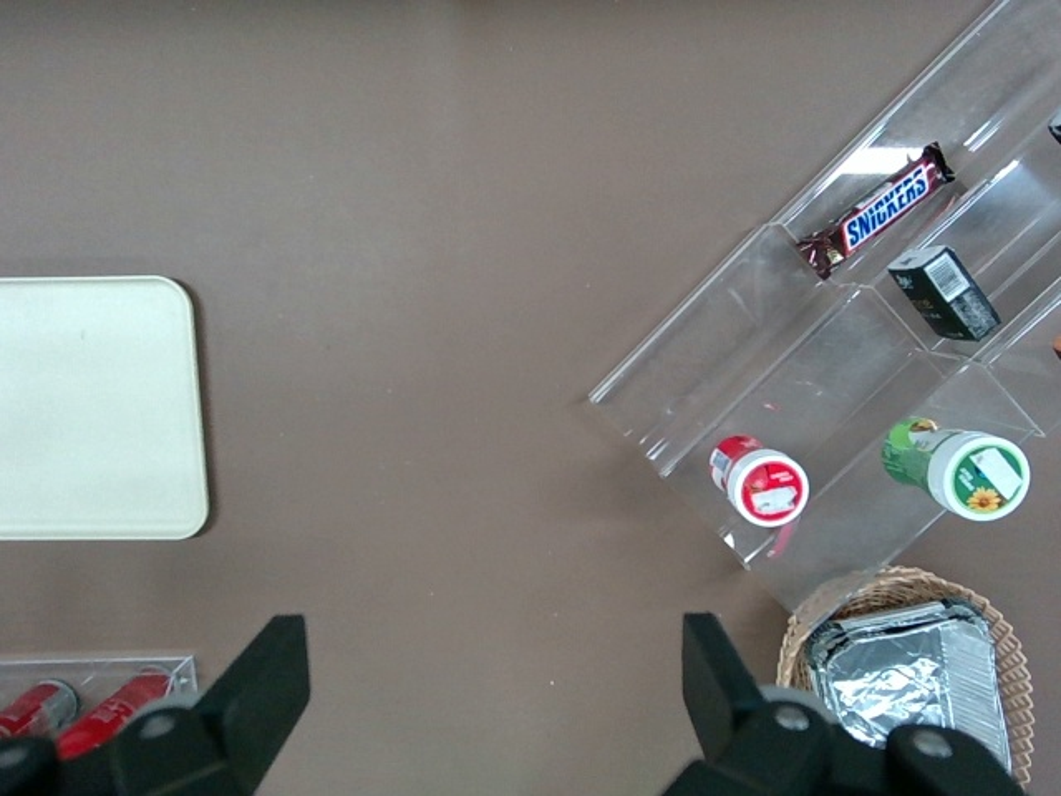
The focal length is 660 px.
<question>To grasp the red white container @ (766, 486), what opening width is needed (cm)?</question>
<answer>4.6 centimetres</answer>
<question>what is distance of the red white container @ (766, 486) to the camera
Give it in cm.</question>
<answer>41.9 centimetres</answer>
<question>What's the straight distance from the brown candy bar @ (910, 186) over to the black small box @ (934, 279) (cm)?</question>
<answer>10.1 centimetres</answer>
